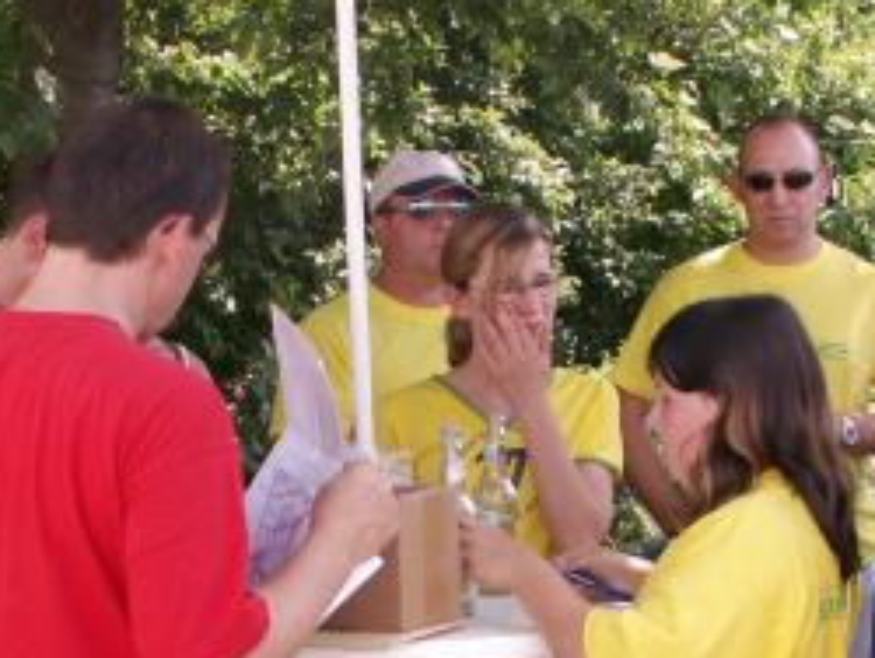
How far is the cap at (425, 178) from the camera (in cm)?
405.0
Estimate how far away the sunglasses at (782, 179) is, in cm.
415.0
